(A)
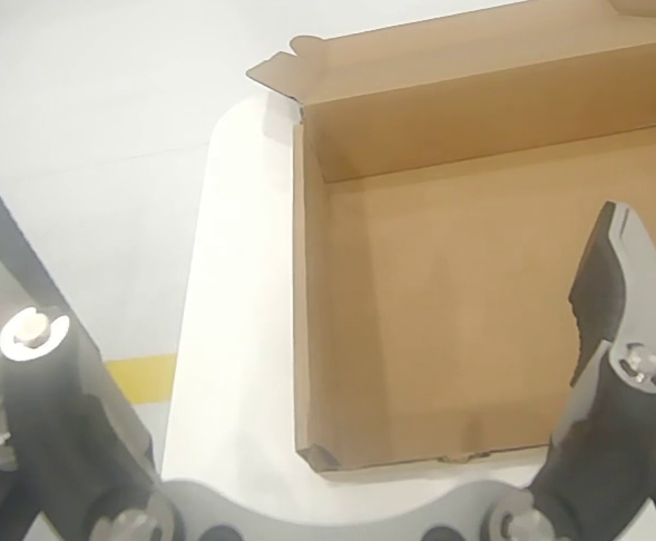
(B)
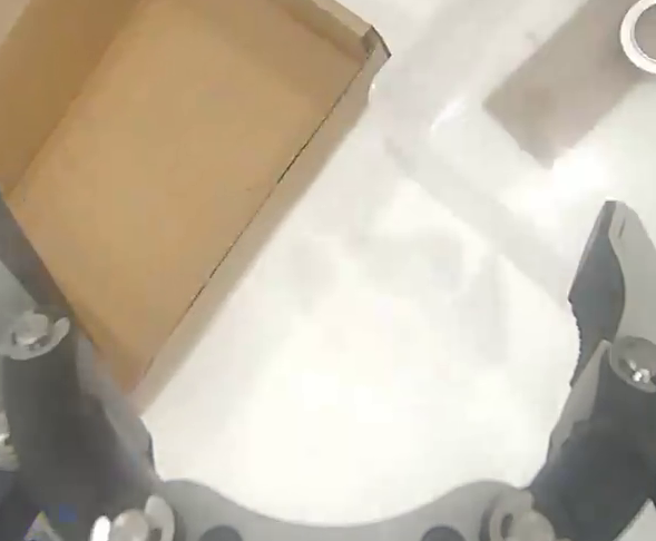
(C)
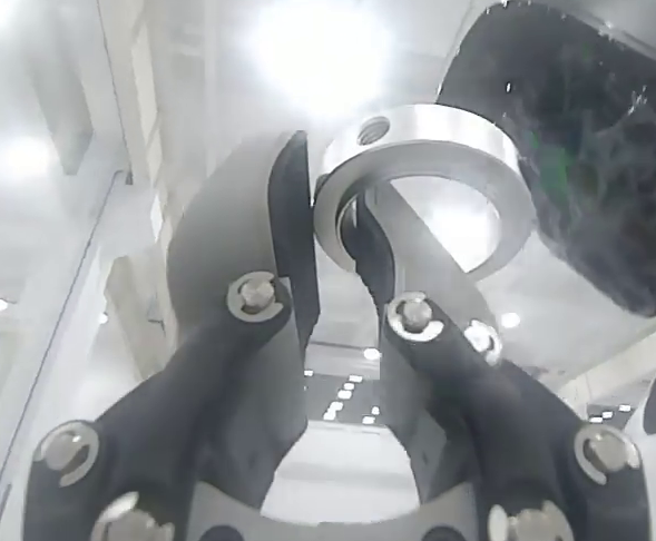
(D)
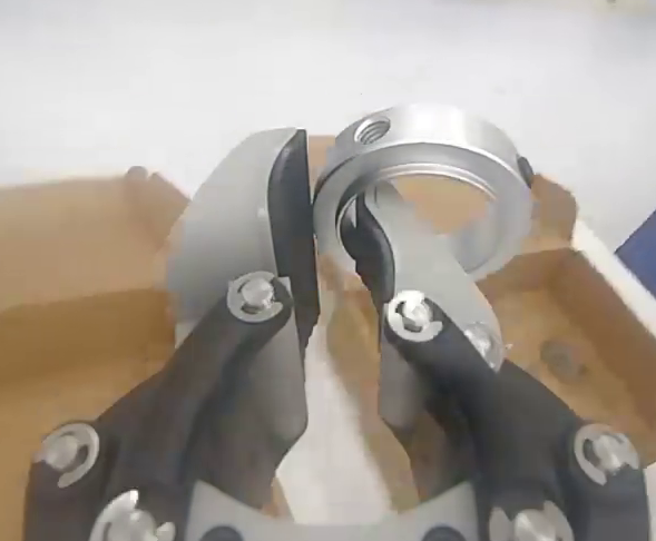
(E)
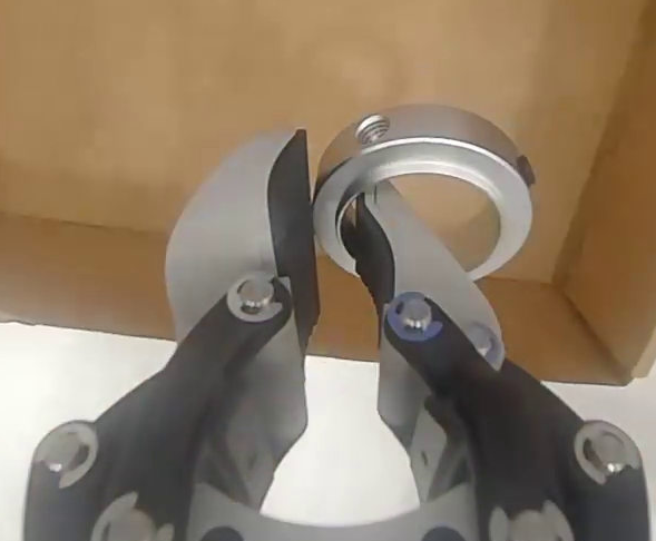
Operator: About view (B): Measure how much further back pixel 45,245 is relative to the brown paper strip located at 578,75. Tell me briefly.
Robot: The extra depth of pixel 45,245 over the brown paper strip located at 578,75 is 12.3 centimetres.
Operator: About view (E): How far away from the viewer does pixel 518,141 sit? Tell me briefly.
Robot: From the lens, pixel 518,141 is about 22.9 centimetres away.
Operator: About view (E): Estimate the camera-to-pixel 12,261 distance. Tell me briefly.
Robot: The distance between the lens and pixel 12,261 is 21.7 centimetres.
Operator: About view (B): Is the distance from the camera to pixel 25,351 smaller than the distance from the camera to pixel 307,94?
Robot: yes
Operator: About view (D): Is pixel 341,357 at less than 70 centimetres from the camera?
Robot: yes
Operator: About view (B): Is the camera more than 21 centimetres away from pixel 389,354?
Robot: yes
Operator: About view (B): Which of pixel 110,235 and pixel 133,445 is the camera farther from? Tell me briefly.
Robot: Comparing how far pixel 110,235 and pixel 133,445 are from the camera, the farther is pixel 110,235.
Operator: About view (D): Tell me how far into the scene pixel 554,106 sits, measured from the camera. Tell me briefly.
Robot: Looking through the camera, pixel 554,106 is about 254.7 centimetres away.
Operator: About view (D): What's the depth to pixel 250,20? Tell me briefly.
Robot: Pixel 250,20 sits 232.3 centimetres from the camera.
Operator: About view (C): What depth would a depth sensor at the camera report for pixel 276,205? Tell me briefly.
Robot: The depth of pixel 276,205 is 11.5 centimetres.
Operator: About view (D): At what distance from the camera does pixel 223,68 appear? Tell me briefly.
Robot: Pixel 223,68 appears at a camera distance of 202.7 centimetres.
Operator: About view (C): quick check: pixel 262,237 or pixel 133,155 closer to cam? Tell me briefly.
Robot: From the camera's viewpoint, the closer of pixel 262,237 and pixel 133,155 is pixel 262,237.
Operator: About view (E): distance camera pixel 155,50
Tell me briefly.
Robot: The depth of pixel 155,50 is 20.8 centimetres.
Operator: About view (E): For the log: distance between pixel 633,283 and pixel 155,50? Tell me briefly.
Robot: Straight-line distance, pixel 633,283 to pixel 155,50: 21.6 centimetres.
